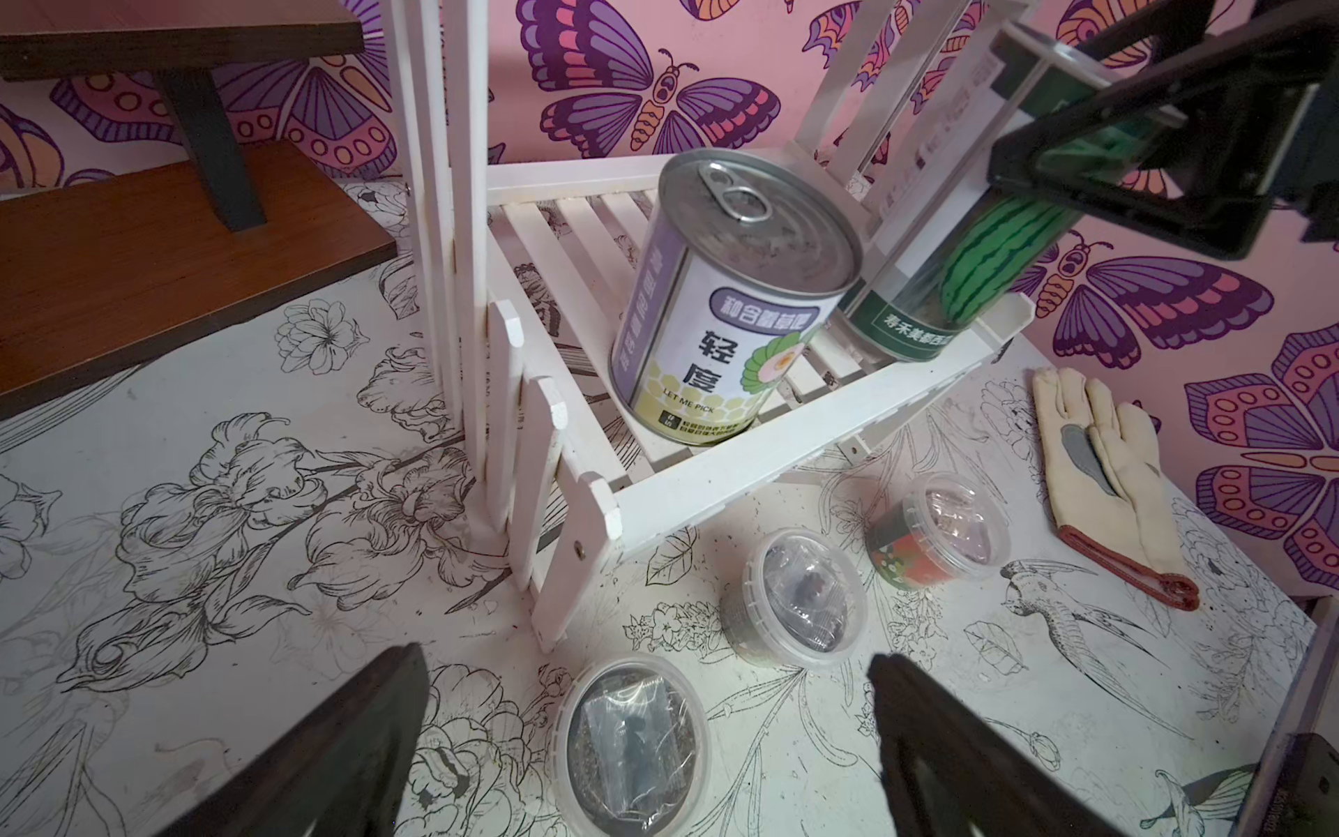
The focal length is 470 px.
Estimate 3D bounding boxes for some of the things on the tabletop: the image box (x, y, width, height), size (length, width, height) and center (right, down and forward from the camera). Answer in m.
1. small clear plastic container: [865, 472, 146, 117], [0.067, 0.064, 0.067], [0.185, 0.080, 0.348] m

